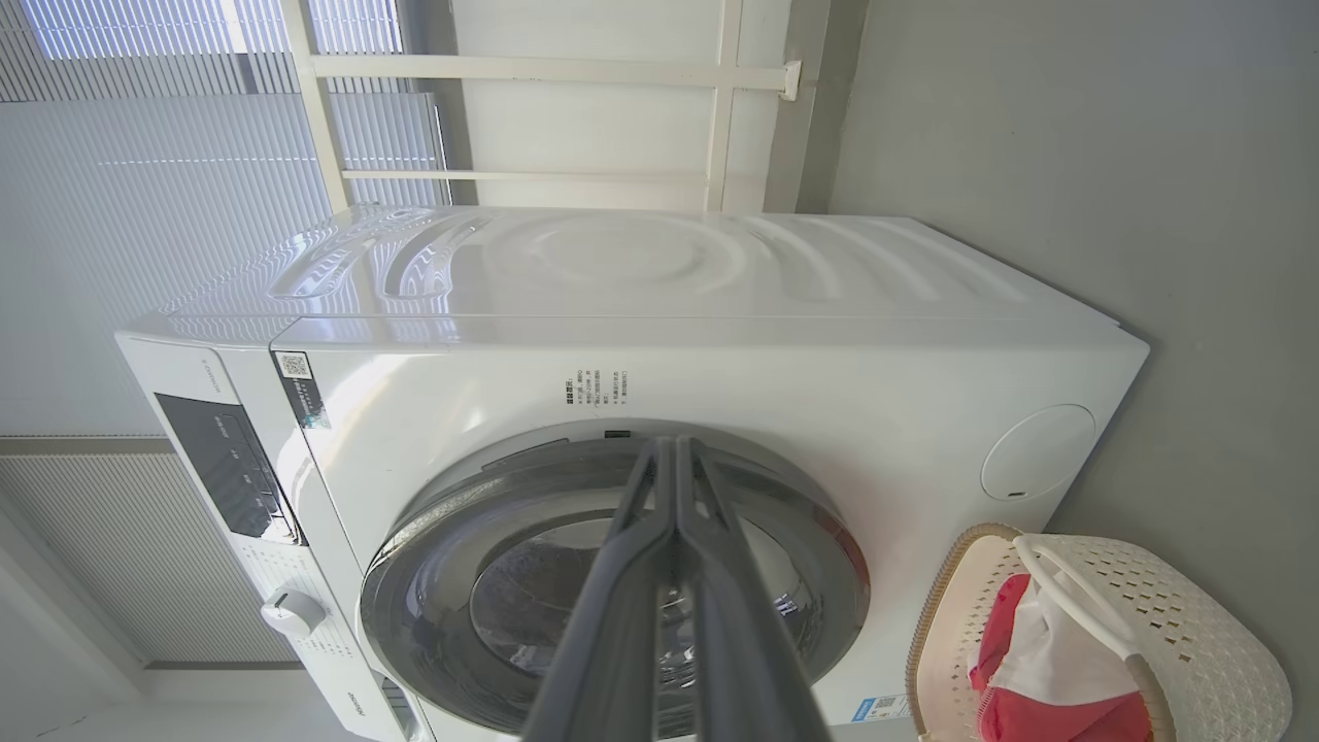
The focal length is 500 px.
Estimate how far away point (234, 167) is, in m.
1.025
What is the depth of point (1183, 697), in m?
0.244
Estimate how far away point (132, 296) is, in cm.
115.0
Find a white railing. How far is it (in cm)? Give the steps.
Position in the image: (721, 75)
Opposite edges: (304, 106), (732, 106)
Size in pixels = 732 - 304 = 428 px
Actual size ≈ 76.9 cm
Distance = focal length · actual size / size in pixels = 500 · 76.9 / 428 = 89.8 cm
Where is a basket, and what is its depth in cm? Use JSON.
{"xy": [1183, 663], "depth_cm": 25.7}
